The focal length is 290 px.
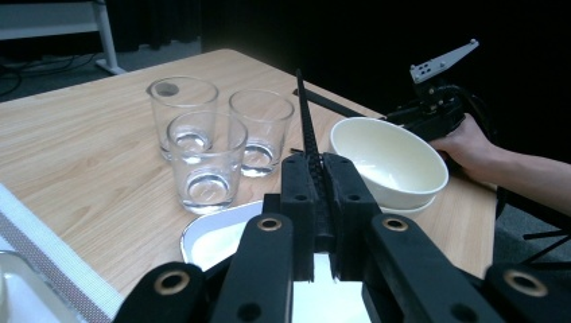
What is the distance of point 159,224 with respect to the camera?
11.08 inches

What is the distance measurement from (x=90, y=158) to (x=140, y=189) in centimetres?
7.8

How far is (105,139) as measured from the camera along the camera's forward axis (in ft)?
1.182

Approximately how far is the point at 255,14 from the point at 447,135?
977 millimetres

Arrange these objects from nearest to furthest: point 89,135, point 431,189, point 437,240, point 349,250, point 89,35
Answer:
point 349,250
point 431,189
point 437,240
point 89,135
point 89,35

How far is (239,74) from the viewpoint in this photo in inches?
22.62

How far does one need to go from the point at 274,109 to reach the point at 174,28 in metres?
2.211

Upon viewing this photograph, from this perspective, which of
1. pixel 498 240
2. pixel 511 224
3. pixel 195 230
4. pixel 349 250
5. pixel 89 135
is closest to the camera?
pixel 349 250

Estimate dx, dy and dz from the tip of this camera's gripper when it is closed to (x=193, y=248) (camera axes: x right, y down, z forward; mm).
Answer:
(-92, 68, 145)

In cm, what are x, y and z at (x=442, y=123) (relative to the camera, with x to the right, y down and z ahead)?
(20.3, -5.2, 37.8)

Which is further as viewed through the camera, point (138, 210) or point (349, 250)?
point (138, 210)

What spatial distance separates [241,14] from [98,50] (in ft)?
4.150

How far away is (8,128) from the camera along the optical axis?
0.343 meters

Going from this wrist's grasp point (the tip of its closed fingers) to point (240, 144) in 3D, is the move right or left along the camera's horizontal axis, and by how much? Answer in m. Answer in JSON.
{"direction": "left", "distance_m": 0.051}

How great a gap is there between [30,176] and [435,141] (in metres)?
0.479

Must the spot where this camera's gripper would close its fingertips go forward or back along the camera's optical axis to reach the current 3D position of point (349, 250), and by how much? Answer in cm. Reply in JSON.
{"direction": "back", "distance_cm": 3.4}

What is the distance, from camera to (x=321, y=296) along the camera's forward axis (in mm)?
248

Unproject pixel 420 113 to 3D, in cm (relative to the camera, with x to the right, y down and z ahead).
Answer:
(19.7, -7.2, 42.6)

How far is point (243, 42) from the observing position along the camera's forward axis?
122.6cm

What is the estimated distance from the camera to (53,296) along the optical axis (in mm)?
201

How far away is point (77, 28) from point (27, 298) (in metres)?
1.756

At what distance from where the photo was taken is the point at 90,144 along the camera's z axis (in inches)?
13.68

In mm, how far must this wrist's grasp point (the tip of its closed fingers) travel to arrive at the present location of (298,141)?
319

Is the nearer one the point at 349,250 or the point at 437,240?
the point at 349,250

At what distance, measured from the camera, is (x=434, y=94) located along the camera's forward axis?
1.239 feet

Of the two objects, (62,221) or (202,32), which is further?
(202,32)

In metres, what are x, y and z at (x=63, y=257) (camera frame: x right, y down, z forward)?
(-0.184, 0.078, 0.239)
